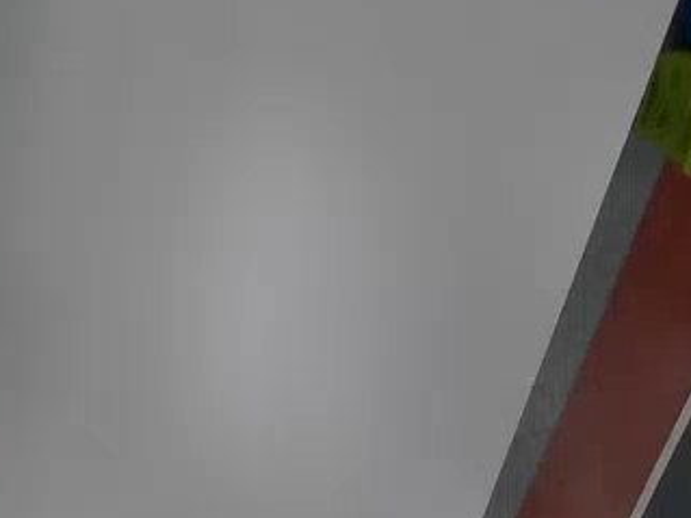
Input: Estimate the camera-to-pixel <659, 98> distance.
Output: 1.941m
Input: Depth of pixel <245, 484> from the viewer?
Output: 0.455m
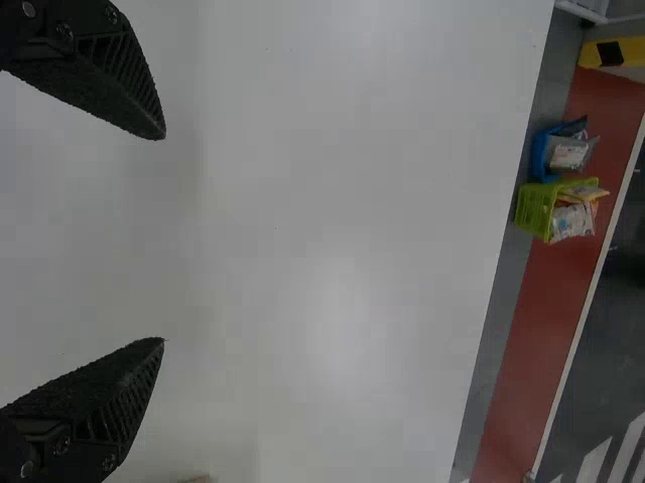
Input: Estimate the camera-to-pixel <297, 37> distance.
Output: 0.255m
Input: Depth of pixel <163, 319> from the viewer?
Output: 0.266m
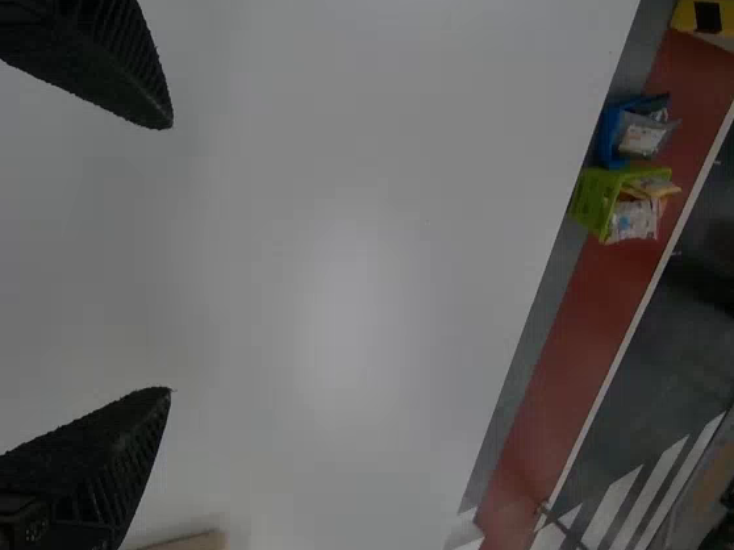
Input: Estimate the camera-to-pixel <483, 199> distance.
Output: 0.413m
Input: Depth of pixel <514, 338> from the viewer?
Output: 0.542m
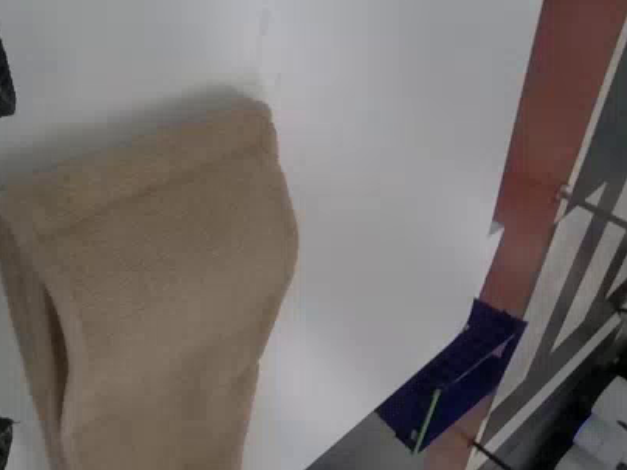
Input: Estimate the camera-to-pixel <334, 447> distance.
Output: 3.222m
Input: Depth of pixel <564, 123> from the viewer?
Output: 3.141m
